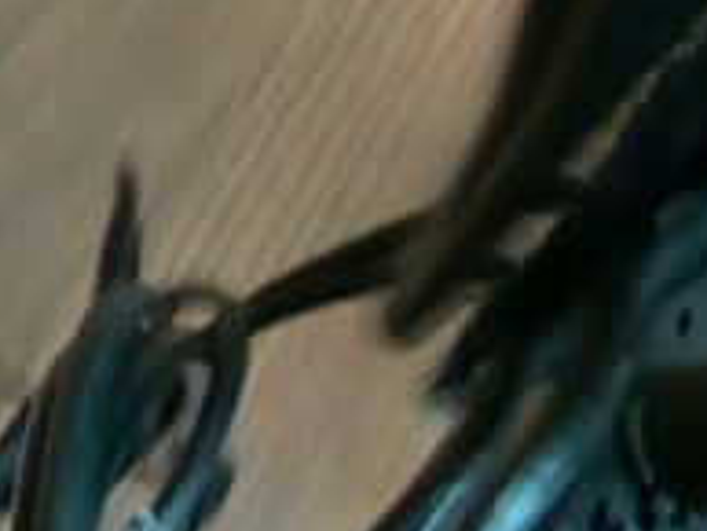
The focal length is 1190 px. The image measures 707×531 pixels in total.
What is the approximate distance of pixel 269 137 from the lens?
490mm

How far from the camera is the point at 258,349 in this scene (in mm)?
456

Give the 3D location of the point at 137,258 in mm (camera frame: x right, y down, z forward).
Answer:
(-79, -3, 433)

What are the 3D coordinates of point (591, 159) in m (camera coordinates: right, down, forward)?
(0.024, -0.011, 0.134)

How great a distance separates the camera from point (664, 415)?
0.501 meters

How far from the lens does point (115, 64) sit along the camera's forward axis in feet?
1.482

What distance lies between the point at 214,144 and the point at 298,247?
5.3 centimetres

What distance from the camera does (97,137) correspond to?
0.437 m

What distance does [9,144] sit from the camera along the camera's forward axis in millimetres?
413

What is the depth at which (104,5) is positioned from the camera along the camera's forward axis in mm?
456

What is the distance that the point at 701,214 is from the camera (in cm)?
13.4

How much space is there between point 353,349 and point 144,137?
0.118 metres

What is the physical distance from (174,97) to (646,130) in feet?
1.144

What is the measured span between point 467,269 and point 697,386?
1.227 feet

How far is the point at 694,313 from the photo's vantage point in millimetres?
569

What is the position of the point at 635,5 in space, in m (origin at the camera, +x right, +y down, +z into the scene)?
(0.027, -0.026, 0.127)
